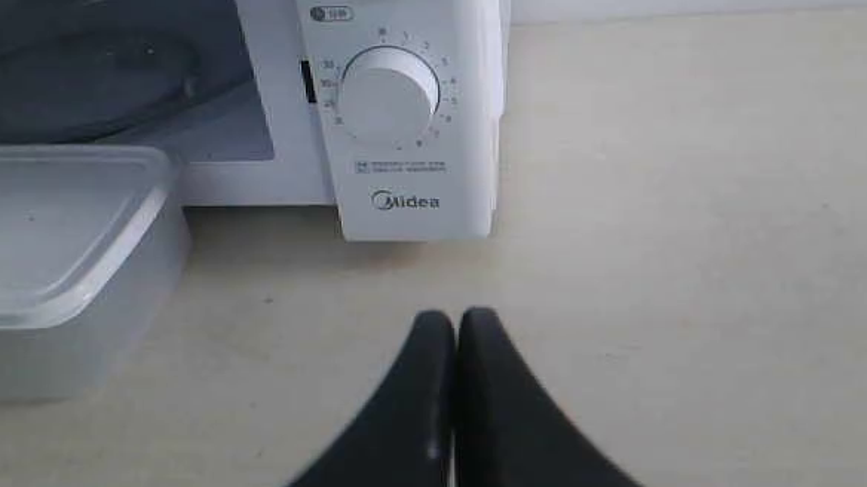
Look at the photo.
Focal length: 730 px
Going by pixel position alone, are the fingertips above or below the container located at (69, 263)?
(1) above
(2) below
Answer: 2
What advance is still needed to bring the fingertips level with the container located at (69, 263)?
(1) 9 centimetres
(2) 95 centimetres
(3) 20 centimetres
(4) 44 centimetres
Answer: 3
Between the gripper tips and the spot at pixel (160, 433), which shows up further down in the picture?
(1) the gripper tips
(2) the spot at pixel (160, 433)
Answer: 2
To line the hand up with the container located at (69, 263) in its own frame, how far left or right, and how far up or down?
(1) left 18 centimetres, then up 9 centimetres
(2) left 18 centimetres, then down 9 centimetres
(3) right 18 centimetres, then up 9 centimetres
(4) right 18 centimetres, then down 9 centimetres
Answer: 2
